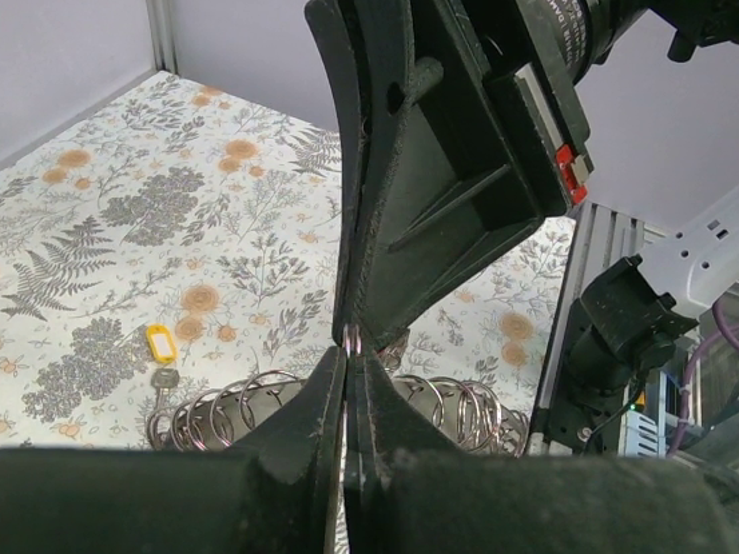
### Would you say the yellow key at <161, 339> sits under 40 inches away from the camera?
yes

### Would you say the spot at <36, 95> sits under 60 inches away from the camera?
yes

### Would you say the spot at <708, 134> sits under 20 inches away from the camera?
no

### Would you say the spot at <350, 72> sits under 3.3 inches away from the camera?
no

